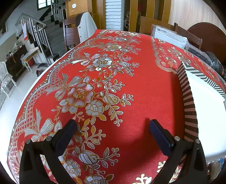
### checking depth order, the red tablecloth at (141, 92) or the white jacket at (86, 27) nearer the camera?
The red tablecloth is nearer.

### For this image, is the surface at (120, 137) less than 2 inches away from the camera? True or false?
False.

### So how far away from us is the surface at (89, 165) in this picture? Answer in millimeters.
Roughly 78 millimeters from the viewpoint.

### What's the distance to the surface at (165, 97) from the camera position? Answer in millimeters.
The surface at (165, 97) sits about 140 millimeters away.

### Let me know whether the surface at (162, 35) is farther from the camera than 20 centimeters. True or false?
True.

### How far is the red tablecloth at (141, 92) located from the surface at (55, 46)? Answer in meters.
They're about 2.413 meters apart.

